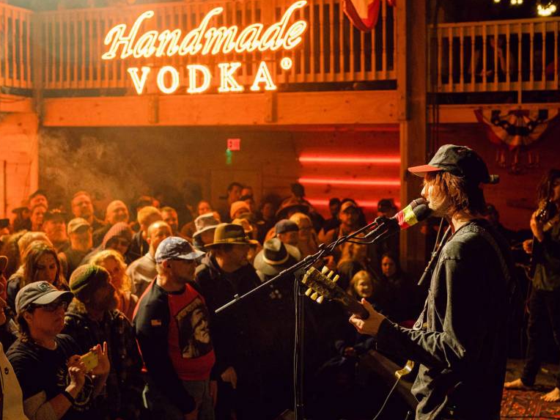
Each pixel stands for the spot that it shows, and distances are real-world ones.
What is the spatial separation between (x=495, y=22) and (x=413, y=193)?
273 centimetres

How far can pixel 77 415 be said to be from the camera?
153 inches

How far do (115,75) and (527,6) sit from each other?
6.97 metres

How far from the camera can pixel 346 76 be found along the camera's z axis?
11.5 meters

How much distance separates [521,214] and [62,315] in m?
11.4

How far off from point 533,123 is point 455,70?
190 cm

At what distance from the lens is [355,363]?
22.3ft

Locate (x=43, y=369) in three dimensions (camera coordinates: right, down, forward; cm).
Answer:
(-120, 81, 371)

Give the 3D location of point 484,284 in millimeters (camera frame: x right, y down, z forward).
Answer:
(831, 304, 3016)

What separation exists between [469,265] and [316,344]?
404 cm

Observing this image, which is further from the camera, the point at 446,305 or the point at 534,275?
the point at 534,275

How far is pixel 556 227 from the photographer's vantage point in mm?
7562

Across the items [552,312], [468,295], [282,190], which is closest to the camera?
[468,295]

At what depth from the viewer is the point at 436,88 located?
11.0 metres

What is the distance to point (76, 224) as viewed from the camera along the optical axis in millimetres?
7617

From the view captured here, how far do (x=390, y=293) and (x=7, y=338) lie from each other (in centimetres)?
458

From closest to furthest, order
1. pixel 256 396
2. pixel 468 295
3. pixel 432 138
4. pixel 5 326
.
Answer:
pixel 468 295
pixel 5 326
pixel 256 396
pixel 432 138

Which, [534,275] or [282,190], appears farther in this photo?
[282,190]

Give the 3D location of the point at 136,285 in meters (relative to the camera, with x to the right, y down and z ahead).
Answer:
(-1.32, 0.70, 6.77)

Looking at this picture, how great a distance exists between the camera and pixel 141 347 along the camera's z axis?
4790 mm

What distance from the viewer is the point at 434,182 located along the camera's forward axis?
3260 millimetres

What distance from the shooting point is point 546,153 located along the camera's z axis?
1355 centimetres

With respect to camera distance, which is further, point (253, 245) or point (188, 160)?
point (188, 160)
